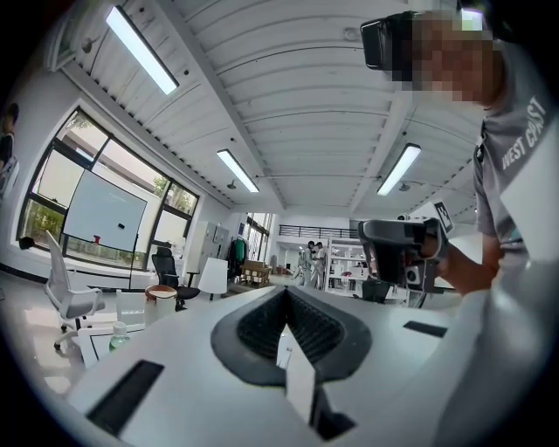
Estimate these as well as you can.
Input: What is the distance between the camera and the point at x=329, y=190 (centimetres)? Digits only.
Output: 301.0
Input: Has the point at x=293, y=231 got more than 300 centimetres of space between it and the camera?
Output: Yes
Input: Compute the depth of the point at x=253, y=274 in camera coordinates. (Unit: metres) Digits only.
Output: 4.228
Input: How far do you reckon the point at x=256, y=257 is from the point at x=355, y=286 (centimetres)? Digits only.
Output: 374.7
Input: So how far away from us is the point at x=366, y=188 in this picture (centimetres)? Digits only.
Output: 227.6
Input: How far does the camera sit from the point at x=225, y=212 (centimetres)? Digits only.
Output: 425.5
